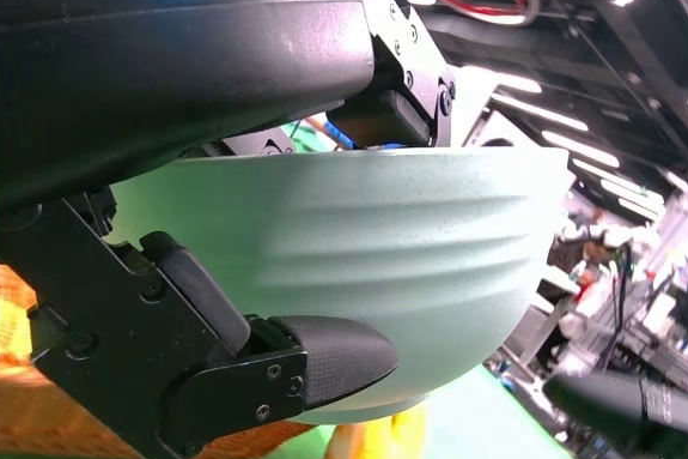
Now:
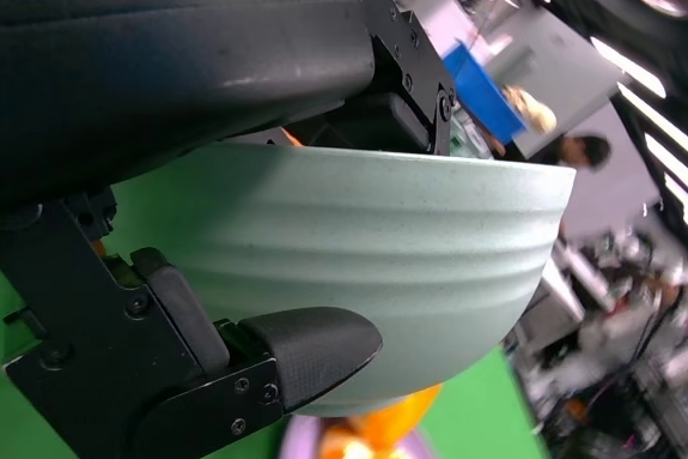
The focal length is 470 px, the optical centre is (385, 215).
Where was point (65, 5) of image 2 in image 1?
on the gripper
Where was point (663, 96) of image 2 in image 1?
[539, 91]
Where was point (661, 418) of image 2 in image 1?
[666, 373]
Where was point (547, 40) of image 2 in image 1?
hidden
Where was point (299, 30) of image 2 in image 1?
moved
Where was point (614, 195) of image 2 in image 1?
hidden
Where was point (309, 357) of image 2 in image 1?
moved
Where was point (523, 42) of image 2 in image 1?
hidden
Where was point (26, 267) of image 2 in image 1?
on the gripper
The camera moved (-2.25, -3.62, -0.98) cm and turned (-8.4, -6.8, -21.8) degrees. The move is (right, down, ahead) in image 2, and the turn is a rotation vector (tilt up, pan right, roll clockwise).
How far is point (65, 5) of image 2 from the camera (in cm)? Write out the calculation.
Match in image 1: it moves with the camera, so can't triangulate
Estimated depth: about 4.8 cm
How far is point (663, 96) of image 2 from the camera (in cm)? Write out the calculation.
Match in image 1: (539, 91)
Lens distortion: small
Without the rotation = (539, 91) rotated by (8.4, 6.8, 21.8) degrees = (664, 92)
Parallax in y = 92 - 96 = -4 px, too small to triangulate
Estimated depth: about 573.8 cm
